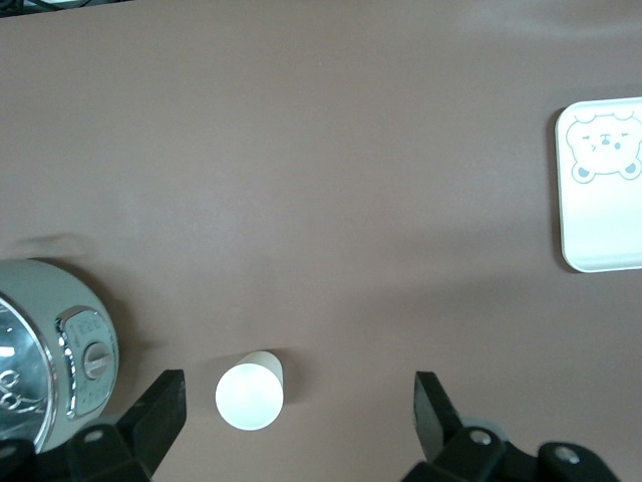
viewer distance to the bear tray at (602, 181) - 51 cm
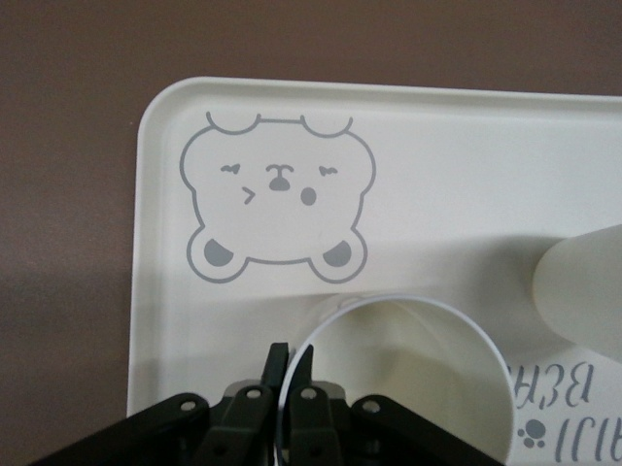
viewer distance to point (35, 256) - 19 cm
